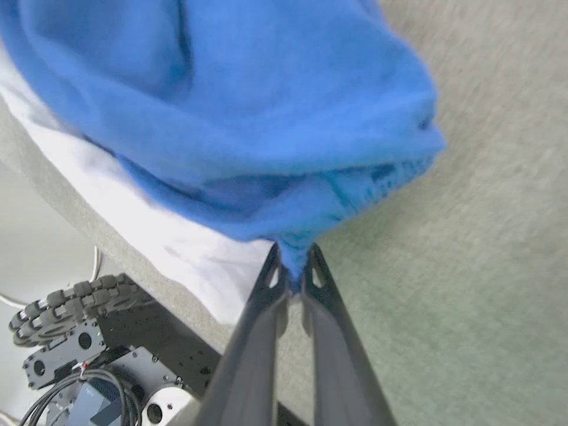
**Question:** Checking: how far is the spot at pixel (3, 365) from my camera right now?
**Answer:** It's roughly 0.652 meters from the lens.

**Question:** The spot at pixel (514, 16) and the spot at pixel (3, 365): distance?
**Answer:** It comes to 0.999 meters.

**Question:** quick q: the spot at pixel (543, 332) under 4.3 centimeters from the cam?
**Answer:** no

